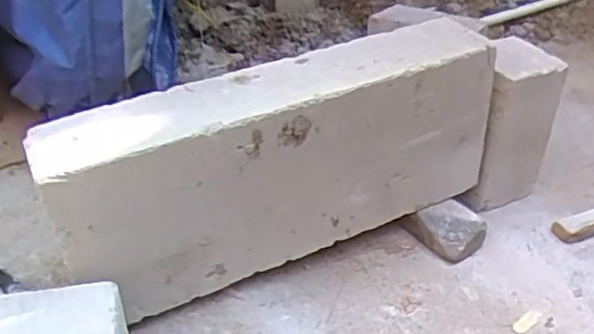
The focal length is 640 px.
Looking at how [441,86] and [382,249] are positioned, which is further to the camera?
[382,249]

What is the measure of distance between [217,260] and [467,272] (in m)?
0.297

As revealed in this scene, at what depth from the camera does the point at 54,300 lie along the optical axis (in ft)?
1.938

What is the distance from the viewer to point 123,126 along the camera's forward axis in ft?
1.978

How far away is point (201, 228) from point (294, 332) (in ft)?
0.492

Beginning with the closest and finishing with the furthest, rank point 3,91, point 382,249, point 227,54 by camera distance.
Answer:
point 382,249, point 3,91, point 227,54

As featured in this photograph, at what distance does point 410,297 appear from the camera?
0.724m

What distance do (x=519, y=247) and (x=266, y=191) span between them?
0.343m

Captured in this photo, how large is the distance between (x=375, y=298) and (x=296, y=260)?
0.329 ft

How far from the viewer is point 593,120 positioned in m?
1.043

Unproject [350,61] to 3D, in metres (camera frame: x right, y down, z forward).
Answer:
(0.058, -0.114, 0.699)

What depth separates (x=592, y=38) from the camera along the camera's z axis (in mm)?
1368

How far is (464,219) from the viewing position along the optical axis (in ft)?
2.549

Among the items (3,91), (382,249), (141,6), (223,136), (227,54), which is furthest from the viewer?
(227,54)

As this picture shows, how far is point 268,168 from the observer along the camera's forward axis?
65.3 centimetres

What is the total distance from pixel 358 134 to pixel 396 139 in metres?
0.056

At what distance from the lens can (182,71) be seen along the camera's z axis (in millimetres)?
1206

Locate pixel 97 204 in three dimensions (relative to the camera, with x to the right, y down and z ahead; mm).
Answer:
(-179, 34, 588)

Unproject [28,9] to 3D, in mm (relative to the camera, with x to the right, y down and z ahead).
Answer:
(-353, -207, 879)

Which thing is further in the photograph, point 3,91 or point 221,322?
point 3,91

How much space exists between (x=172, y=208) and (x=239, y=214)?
2.81 inches

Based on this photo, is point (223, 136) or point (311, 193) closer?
point (223, 136)

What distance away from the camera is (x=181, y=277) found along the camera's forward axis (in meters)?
0.666
